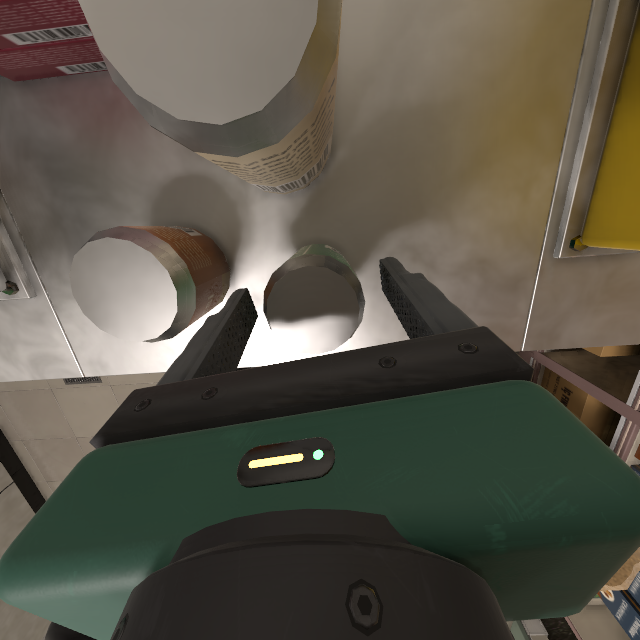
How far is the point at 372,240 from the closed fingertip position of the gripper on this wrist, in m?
0.10

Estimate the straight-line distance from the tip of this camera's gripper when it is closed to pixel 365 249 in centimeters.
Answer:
9.1

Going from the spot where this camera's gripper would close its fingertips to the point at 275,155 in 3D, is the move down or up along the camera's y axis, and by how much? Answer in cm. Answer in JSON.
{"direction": "up", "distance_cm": 5.2}

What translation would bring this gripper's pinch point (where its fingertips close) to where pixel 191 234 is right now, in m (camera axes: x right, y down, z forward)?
(-0.106, -0.051, 0.035)

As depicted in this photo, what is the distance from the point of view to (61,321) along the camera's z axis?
281mm

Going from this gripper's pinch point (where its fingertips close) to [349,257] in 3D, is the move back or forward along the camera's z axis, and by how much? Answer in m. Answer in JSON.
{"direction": "forward", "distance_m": 0.067}

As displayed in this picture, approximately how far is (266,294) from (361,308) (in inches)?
2.26

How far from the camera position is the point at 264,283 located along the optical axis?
0.26 m

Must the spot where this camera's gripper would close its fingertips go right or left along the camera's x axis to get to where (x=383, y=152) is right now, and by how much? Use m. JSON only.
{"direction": "right", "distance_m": 0.057}

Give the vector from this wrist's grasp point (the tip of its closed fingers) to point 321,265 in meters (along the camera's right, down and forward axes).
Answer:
(0.004, -0.008, -0.041)

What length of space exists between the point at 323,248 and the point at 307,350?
0.08m

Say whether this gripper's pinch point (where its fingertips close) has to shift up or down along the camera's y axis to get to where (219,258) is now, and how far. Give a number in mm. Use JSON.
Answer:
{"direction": "up", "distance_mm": 34}

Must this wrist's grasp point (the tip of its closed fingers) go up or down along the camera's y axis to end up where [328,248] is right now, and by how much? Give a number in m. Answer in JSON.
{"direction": "up", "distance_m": 0.034}

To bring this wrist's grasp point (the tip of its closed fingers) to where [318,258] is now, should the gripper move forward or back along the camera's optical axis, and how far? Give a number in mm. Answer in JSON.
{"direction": "back", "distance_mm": 36}

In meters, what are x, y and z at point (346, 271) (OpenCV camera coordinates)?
(0.015, -0.028, 0.149)

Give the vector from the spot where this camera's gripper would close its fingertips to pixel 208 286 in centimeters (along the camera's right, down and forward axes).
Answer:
(-8.6, -0.5, 2.3)

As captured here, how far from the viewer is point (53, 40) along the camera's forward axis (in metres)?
0.17

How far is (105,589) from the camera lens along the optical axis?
4.3cm

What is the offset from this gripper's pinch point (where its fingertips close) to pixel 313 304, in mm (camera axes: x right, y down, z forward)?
(-1, 13, -36)

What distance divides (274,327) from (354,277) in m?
0.06
